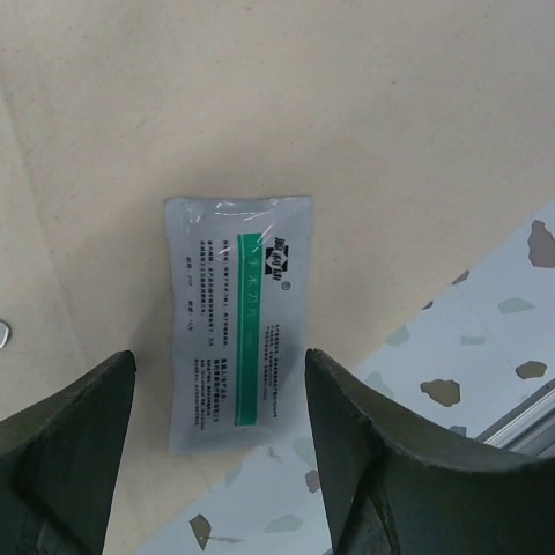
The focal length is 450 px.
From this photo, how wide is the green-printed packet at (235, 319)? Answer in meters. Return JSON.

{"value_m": 0.046}

